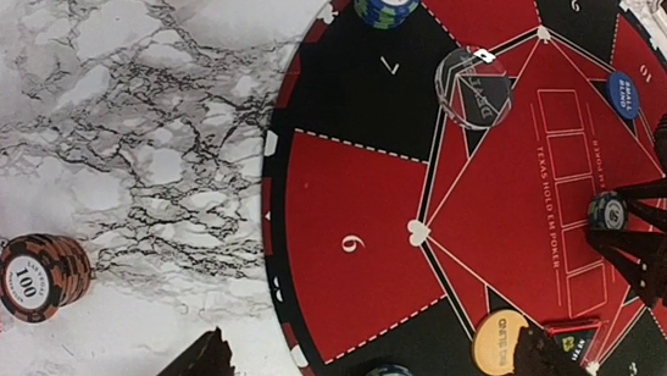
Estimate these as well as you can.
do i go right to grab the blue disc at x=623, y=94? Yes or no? Yes.
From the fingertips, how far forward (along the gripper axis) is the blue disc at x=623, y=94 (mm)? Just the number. 266
